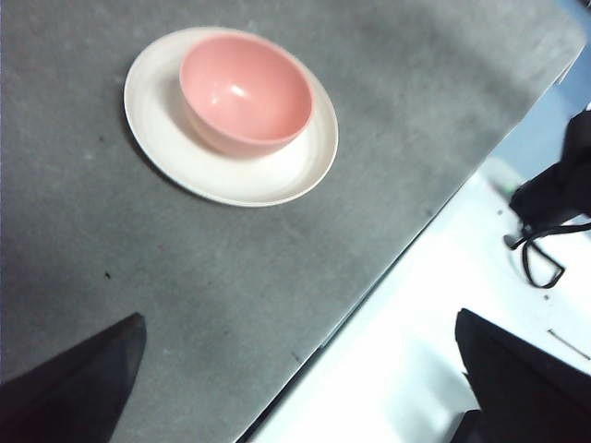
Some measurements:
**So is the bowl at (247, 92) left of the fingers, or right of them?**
left

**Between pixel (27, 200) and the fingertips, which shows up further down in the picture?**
the fingertips

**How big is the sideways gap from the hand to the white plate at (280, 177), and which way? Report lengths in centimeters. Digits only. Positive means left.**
+2

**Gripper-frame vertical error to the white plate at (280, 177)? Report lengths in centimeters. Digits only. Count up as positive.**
-3

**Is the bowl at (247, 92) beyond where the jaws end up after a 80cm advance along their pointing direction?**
no

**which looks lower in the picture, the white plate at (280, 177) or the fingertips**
the fingertips

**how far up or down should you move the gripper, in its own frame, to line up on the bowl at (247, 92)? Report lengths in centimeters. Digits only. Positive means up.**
+4

